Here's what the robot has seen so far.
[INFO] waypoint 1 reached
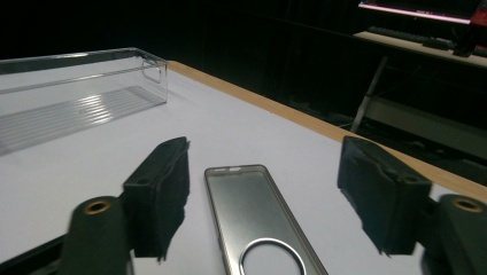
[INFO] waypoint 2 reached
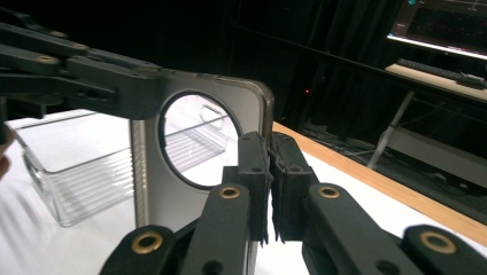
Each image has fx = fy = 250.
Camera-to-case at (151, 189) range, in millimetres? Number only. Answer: 151
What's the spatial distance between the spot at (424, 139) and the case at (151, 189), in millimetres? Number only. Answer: 1736
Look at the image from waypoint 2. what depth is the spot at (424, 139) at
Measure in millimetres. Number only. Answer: 1468
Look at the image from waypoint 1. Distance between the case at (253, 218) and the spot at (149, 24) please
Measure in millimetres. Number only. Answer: 1207
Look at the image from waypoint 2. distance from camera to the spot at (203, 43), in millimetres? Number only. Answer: 1310
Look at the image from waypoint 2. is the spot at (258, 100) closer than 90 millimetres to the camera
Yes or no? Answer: no
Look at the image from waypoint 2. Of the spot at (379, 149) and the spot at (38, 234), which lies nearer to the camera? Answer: spot at (38, 234)
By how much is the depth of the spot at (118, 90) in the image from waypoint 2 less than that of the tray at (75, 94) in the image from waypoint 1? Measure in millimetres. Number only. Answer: 210
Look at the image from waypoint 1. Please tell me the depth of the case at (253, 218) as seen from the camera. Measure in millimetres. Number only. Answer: 254
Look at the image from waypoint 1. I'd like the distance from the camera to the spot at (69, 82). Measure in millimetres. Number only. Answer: 310
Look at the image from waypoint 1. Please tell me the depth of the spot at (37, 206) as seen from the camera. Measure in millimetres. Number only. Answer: 231
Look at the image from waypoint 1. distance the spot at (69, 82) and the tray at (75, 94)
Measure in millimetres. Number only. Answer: 20
